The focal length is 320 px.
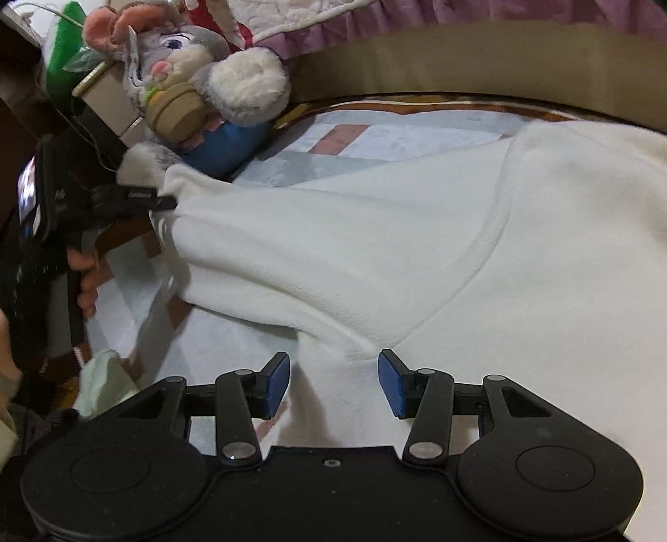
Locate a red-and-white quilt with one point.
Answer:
(335, 10)

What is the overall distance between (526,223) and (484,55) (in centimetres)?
21.2

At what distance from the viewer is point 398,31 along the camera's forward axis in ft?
0.947

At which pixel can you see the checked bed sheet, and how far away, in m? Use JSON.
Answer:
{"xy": [357, 150], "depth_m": 0.332}

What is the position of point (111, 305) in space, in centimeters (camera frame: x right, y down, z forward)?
(-32.2, 4.6, 37.6)

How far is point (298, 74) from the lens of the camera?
507 millimetres

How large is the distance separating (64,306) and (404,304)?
0.266 m

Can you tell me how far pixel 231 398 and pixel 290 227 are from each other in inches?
5.84

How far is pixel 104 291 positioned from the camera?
14.64 inches

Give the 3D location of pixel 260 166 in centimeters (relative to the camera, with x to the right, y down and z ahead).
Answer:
(-11.0, -16.0, 45.3)

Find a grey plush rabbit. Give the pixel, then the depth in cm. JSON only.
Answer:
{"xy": [187, 79], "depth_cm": 39.2}

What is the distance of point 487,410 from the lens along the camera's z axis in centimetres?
7.4

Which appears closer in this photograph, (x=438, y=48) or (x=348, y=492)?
(x=348, y=492)

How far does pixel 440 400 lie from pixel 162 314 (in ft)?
1.151

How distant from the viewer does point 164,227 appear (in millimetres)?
283

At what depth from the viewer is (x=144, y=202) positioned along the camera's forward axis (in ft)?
0.840

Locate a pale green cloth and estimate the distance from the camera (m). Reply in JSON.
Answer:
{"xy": [104, 383], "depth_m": 0.274}

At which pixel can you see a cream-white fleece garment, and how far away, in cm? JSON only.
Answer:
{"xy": [442, 248], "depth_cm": 18.3}

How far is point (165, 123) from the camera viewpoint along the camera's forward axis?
14.88 inches

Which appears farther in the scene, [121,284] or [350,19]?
[121,284]

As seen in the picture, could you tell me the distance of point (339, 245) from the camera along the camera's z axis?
20.7cm

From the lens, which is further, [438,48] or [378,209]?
[438,48]
